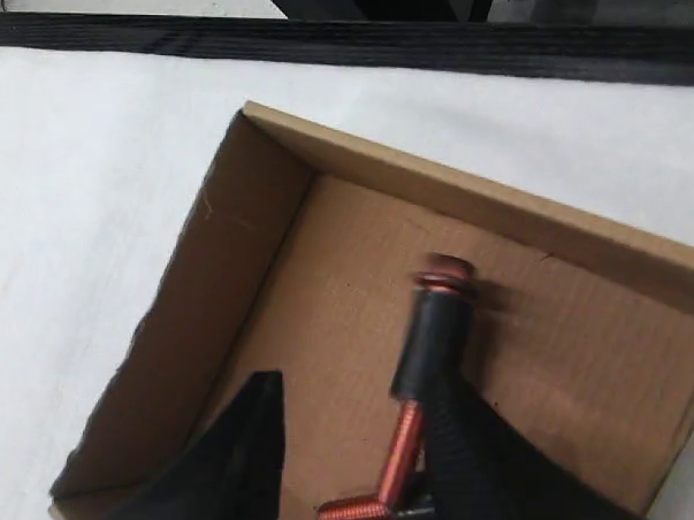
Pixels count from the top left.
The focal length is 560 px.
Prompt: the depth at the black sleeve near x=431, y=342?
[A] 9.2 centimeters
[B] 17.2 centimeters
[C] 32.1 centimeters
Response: B

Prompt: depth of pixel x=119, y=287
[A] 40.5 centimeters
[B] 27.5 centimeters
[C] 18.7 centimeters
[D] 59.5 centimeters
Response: B

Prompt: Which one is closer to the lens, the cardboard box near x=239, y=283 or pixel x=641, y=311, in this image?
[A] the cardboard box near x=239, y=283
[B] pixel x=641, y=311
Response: B

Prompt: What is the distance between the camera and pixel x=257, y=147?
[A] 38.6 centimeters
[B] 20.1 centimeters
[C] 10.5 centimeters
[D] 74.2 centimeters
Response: B

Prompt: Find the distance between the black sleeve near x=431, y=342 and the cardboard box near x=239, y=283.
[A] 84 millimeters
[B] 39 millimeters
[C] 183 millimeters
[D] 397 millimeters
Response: A

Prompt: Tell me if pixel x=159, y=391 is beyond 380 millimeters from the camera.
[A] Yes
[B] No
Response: B

